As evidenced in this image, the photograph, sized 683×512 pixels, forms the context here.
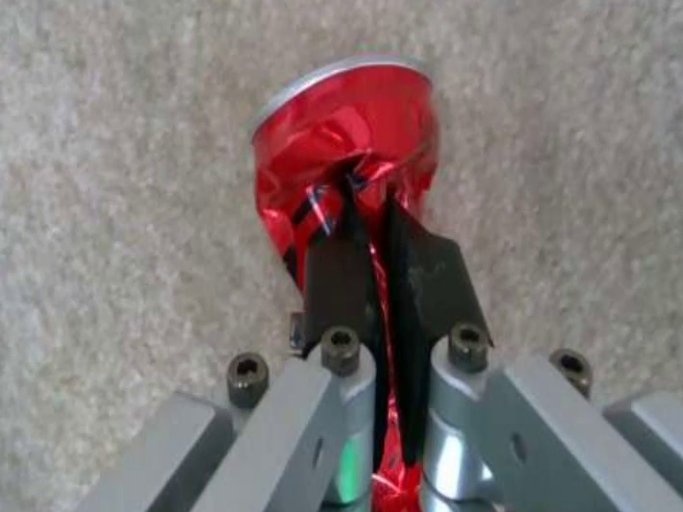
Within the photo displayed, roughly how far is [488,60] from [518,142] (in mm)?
21

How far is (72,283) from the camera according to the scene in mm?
214

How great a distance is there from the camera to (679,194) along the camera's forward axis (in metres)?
0.136

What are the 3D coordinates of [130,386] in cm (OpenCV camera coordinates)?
(-10.0, 4.6, 22.1)

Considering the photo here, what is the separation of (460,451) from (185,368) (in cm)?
14.7

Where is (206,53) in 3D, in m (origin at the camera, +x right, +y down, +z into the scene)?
(-0.048, -0.054, 0.164)

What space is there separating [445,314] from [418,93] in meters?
0.053

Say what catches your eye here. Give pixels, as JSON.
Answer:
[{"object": "crushed red can", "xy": [345, 135]}]

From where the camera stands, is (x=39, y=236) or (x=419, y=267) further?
(x=39, y=236)

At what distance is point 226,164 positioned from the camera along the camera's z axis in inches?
6.85

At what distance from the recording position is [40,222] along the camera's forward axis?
0.209 metres

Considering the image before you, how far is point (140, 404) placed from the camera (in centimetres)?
22.2

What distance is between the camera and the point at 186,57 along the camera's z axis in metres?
0.166

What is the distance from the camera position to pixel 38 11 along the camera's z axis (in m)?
0.178

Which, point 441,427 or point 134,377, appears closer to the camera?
point 441,427

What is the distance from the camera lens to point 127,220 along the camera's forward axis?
19.4cm

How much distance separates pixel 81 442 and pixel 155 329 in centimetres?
8.0

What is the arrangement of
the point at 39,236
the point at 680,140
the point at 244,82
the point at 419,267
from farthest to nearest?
the point at 39,236 → the point at 244,82 → the point at 680,140 → the point at 419,267
